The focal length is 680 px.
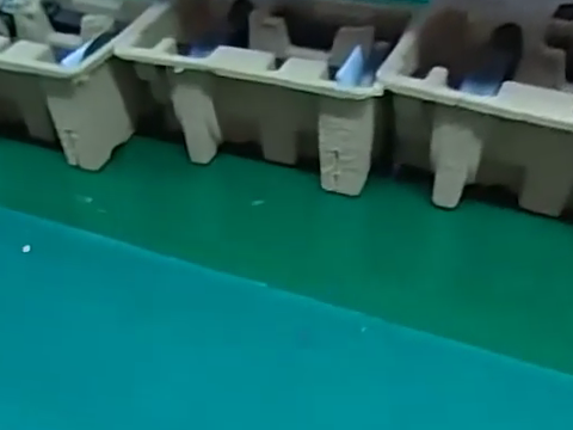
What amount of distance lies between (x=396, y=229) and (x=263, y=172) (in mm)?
128

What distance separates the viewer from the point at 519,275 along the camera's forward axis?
56.2cm

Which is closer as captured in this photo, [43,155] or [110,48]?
[110,48]

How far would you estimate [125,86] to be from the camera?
0.61 metres

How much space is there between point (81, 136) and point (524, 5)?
40.8 centimetres

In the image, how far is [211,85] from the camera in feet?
1.82

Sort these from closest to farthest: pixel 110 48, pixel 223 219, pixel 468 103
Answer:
pixel 468 103 → pixel 110 48 → pixel 223 219

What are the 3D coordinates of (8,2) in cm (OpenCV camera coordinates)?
(-26.8, -20.4, 64.7)

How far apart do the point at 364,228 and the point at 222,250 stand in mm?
129

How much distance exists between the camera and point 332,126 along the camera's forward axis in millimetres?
538

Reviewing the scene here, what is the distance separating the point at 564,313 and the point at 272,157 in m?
0.27

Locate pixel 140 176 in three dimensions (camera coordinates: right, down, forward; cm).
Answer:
(-13.2, -3.5, 60.6)

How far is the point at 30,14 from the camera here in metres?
0.64

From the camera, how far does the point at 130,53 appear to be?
55.0 cm

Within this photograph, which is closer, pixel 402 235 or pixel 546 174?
pixel 546 174

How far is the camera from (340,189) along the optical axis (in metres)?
0.58

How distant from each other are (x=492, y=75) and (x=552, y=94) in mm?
45

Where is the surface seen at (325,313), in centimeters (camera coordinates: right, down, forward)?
(2.6, 6.9, 47.6)

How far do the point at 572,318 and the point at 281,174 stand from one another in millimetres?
264

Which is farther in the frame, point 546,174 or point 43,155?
point 43,155

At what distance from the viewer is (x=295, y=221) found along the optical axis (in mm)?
623

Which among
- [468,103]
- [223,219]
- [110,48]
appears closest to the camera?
[468,103]

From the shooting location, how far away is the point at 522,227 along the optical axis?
0.56m
